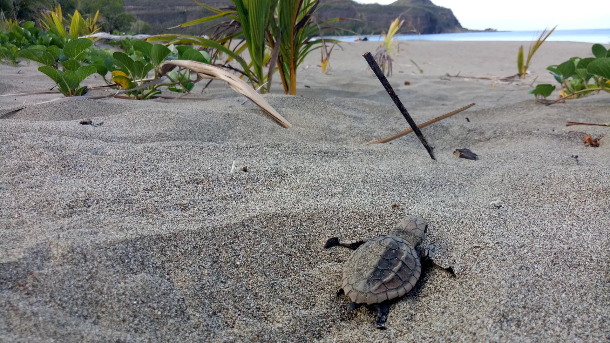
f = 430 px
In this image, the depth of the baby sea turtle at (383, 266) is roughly 188 millimeters.
